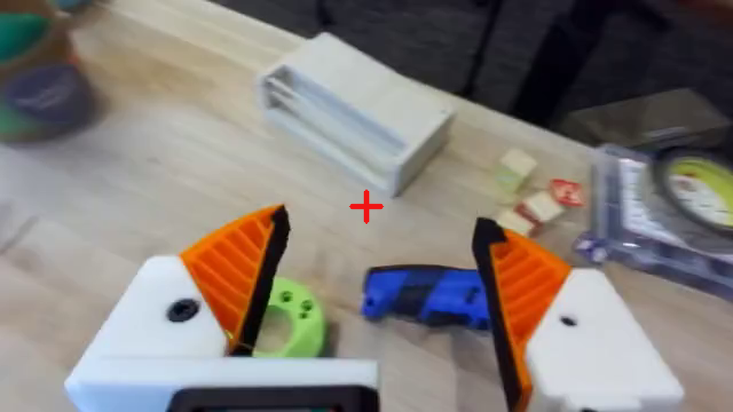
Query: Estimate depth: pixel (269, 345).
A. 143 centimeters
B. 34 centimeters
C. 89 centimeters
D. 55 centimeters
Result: B. 34 centimeters
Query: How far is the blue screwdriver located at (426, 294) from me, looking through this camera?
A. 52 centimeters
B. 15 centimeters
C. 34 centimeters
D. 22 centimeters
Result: C. 34 centimeters
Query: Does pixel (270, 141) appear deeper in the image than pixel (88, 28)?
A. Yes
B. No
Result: B. No
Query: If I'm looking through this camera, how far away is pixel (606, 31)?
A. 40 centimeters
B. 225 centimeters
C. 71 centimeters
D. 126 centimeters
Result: B. 225 centimeters
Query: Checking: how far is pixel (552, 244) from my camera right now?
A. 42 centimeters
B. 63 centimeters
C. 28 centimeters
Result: A. 42 centimeters
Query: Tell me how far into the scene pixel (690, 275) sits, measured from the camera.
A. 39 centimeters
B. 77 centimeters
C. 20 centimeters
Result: A. 39 centimeters
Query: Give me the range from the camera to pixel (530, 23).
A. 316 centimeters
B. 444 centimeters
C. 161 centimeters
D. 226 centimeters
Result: D. 226 centimeters
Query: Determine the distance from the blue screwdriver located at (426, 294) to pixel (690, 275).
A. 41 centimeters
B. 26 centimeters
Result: B. 26 centimeters
